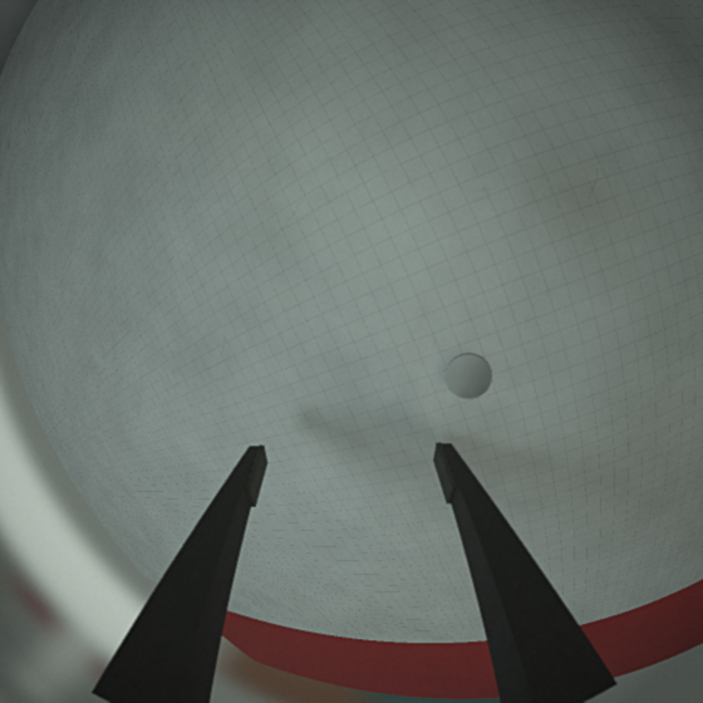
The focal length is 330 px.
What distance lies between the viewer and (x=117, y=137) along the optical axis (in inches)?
6.25

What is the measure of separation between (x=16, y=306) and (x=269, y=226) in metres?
0.52

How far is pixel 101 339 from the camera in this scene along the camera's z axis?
22.8 centimetres

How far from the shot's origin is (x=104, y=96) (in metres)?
0.15

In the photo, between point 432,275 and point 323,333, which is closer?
point 432,275

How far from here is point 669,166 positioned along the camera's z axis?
7.5 cm

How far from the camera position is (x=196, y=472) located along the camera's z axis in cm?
23.2

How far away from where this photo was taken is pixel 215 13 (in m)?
0.11

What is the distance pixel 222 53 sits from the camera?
0.12m

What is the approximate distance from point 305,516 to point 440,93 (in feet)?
0.82

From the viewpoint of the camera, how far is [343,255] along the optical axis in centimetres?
13.8

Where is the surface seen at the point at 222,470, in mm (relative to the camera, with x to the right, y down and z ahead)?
(-95, 87, 217)

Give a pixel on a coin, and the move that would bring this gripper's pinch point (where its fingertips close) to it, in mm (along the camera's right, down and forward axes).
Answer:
(468, 375), offset (51, -36, -9)

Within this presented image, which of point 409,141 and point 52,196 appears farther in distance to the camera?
point 52,196

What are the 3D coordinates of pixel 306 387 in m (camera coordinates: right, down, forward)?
(-0.023, 0.018, 0.167)

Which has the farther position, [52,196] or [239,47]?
[52,196]

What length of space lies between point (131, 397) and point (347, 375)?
20.4 centimetres

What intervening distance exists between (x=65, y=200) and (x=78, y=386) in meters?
0.20
